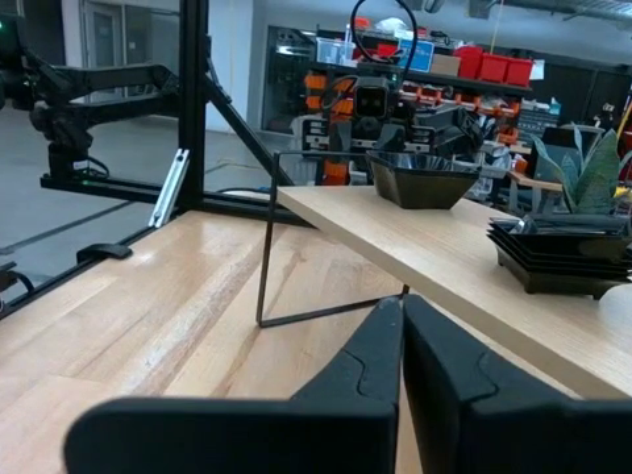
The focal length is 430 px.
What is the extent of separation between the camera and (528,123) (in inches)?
94.34

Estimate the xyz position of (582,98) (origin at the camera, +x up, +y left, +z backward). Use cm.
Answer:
(133.6, -256.0, -388.1)

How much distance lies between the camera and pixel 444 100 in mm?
2232

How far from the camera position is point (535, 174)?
7.356 ft

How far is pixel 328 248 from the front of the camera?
0.695 metres

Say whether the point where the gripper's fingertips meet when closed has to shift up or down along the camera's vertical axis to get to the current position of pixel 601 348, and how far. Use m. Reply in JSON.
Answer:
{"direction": "down", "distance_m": 0.031}

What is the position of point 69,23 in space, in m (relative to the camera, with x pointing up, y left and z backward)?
(1.954, 2.240, -4.119)

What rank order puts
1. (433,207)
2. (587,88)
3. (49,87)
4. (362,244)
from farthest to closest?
(587,88) → (49,87) → (433,207) → (362,244)

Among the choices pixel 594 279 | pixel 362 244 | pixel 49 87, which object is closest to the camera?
pixel 594 279

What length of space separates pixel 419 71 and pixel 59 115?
1.868 m

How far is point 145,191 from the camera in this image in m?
0.831

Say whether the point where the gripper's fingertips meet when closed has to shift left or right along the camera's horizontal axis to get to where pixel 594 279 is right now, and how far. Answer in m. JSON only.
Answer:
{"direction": "right", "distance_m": 0.130}

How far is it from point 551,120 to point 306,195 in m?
2.657

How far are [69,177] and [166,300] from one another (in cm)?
48.8

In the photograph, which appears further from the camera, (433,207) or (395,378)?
(433,207)

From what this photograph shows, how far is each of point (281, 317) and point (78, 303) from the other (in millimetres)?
208

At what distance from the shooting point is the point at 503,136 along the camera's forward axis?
2221 mm

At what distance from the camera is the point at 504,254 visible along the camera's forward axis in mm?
247

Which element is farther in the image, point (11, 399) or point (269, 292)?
point (269, 292)

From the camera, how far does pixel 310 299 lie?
0.518m

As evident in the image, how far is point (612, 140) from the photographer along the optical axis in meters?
0.550

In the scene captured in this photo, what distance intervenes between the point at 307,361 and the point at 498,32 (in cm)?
450.6

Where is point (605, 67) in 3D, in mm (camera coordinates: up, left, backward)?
(1593, -2715, -3774)

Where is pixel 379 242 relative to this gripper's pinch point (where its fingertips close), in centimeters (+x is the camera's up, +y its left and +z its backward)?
(1.5, -2.3, -18.0)

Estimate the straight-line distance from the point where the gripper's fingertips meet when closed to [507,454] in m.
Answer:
0.062

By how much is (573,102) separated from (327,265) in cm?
432.6

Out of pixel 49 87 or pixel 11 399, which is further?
pixel 49 87
